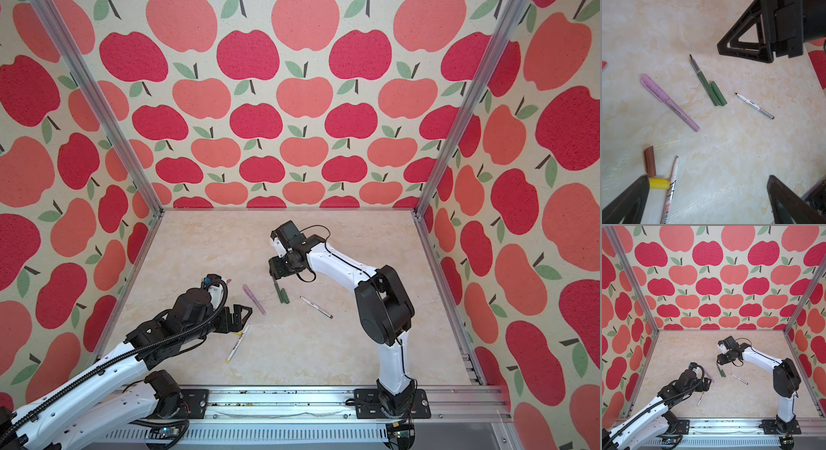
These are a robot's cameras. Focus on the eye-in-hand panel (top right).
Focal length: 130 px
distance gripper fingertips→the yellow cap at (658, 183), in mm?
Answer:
130
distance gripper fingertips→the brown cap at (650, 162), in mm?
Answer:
134
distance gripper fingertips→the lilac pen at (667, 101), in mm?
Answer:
166
